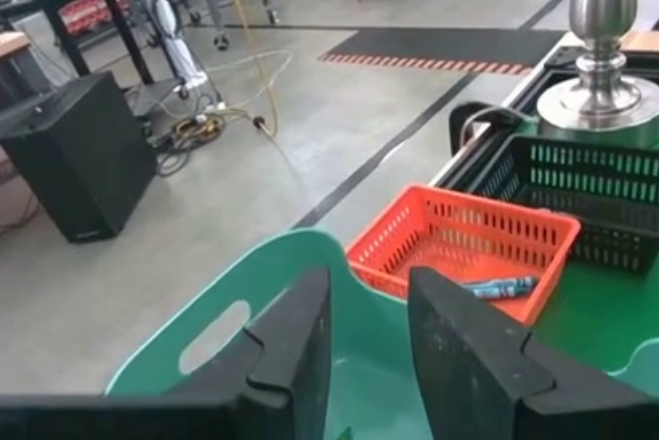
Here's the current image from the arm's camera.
[request] what's the x/y/z offset of the blue crayon from the fingertips in mm? camera axes: x forward, y right, z down
[reply] (304, 138, 53)
